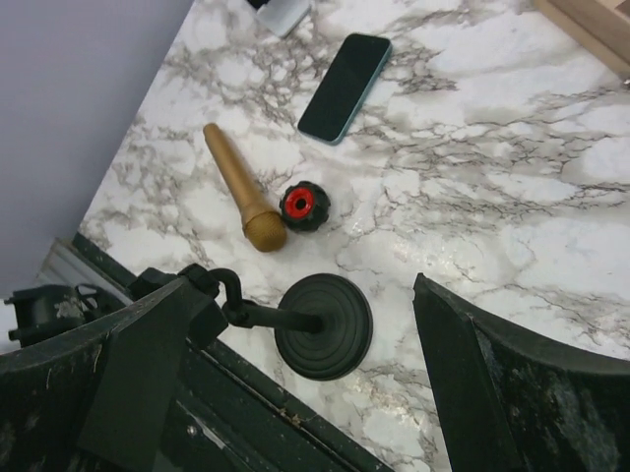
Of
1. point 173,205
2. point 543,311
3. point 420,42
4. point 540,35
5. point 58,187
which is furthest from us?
point 58,187

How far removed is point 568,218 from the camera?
0.336m

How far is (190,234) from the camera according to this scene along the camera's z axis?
55.1cm

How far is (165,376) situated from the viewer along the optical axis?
12.4 cm

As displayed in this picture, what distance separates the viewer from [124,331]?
9.8 cm

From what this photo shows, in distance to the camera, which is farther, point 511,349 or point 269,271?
point 269,271

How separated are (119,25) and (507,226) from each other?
70.9 cm

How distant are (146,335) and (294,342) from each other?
12.36 inches

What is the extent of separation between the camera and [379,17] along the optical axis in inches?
19.52

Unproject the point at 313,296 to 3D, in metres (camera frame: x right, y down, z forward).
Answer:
(-0.004, 0.063, 0.416)

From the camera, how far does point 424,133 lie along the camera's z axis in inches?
16.63

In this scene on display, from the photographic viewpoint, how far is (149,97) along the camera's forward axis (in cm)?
69.8

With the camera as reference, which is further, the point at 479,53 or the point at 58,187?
the point at 58,187

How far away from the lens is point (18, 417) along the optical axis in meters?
0.064

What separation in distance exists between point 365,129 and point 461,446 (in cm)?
40.3

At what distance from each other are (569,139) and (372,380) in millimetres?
293

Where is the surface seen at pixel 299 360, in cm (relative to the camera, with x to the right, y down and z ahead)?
(-1.9, 12.9, 40.6)
